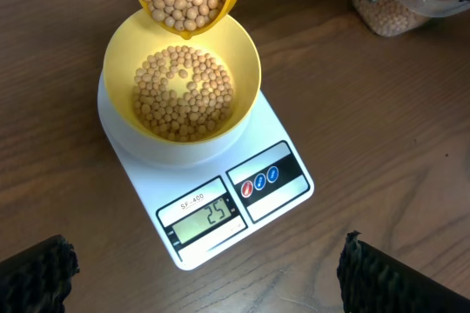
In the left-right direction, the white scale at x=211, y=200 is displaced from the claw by 0.3 cm to the right.
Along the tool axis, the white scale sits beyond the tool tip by 14.3 cm.
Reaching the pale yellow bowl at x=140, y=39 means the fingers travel 5.7 cm to the left, 5.7 cm up and 18.2 cm forward.
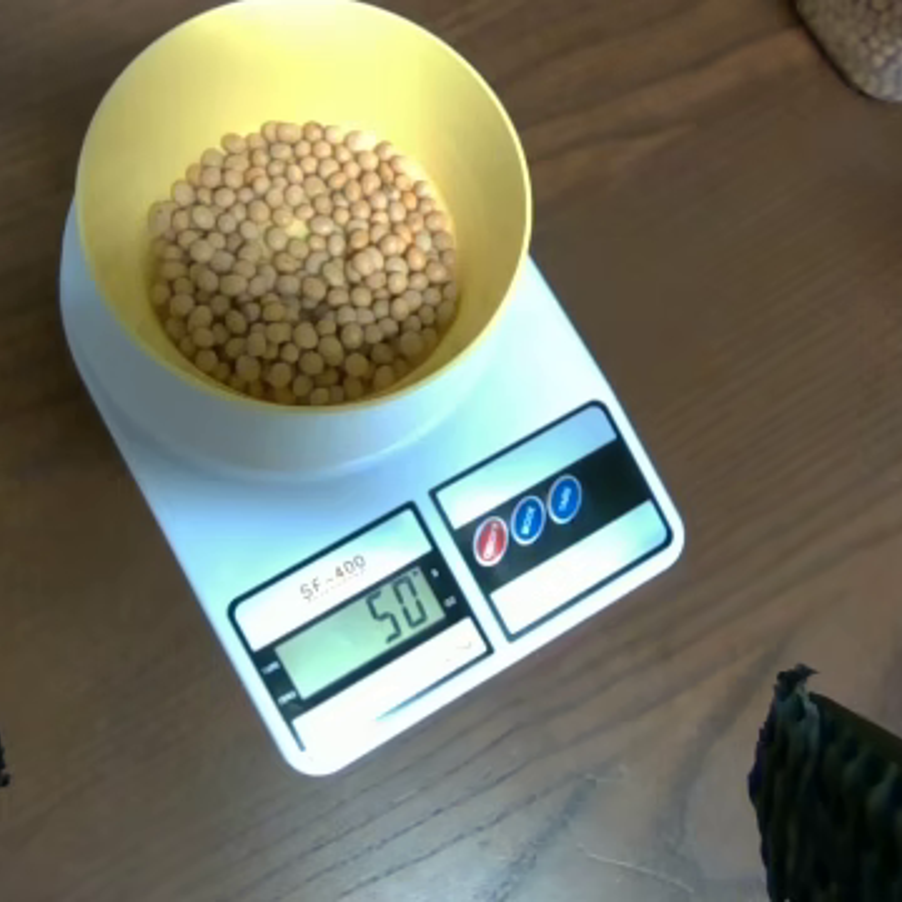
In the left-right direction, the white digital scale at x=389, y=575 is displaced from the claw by 0.3 cm to the right.
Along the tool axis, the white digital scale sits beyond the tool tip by 14.2 cm.
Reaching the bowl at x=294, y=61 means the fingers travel 2.5 cm to the left, 7.1 cm up and 18.9 cm forward.
